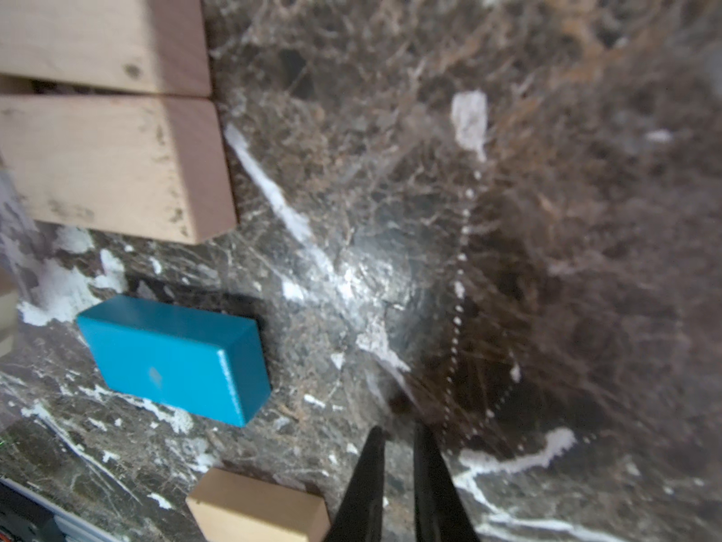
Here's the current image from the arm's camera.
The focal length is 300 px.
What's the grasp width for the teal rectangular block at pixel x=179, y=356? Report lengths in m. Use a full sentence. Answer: In reality, the teal rectangular block at pixel x=179, y=356 is 0.032 m wide.
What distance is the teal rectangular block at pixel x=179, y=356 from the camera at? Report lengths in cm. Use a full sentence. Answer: The range from the camera to the teal rectangular block at pixel x=179, y=356 is 9.2 cm.
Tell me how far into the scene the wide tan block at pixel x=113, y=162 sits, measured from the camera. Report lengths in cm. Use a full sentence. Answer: The distance from the camera to the wide tan block at pixel x=113, y=162 is 7.0 cm.
